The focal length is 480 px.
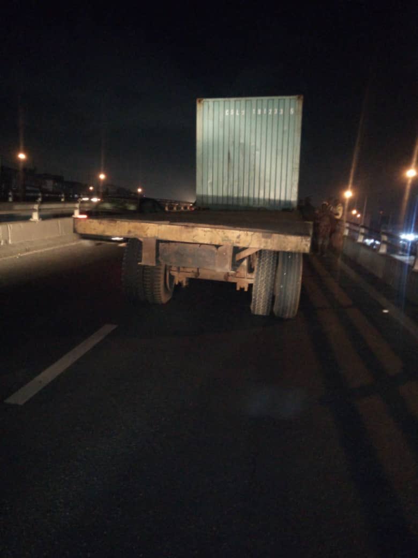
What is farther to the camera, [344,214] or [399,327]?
[344,214]

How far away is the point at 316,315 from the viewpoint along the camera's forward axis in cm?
738

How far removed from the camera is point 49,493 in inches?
107

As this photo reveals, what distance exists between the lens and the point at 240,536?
244cm

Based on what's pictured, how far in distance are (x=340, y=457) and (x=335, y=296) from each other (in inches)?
243

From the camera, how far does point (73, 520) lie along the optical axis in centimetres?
251

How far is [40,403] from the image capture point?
3895mm

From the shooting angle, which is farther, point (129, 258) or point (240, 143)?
point (240, 143)

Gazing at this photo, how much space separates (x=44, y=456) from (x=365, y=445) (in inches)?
87.8

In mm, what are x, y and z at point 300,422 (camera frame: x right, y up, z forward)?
(720, -1123, 3748)

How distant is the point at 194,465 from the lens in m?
3.07

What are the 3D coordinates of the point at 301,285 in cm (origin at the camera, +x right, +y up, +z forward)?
(198, -14, 1017)

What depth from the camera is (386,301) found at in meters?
9.05

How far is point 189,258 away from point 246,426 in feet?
10.6

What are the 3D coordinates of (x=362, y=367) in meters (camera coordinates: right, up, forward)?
(1.65, -0.95, 5.14)

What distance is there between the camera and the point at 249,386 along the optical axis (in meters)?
4.44

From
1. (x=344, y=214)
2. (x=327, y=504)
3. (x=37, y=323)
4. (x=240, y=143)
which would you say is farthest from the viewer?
(x=344, y=214)

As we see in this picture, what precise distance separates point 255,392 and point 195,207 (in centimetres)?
799

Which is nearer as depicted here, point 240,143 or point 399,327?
point 399,327

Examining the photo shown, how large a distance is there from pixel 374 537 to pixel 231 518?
75 cm

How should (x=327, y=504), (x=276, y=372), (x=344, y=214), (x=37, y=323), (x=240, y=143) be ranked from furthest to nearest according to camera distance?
(x=344, y=214) → (x=240, y=143) → (x=37, y=323) → (x=276, y=372) → (x=327, y=504)

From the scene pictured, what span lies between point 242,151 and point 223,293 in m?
3.87

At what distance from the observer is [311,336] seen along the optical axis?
620 cm
